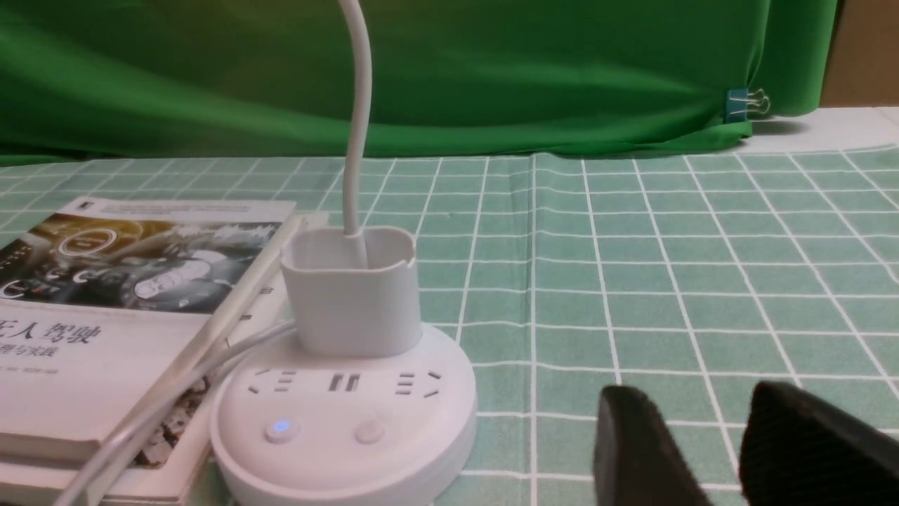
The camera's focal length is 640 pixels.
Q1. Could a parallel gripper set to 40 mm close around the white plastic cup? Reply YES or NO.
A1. NO

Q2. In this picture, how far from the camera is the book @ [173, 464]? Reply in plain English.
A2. The depth is 322 mm.

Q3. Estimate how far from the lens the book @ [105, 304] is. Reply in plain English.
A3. Somewhere near 395 mm.

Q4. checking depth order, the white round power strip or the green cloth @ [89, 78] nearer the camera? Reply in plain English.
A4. The white round power strip.

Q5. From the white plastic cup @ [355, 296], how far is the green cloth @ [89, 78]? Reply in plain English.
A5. About 523 mm, straight-line.

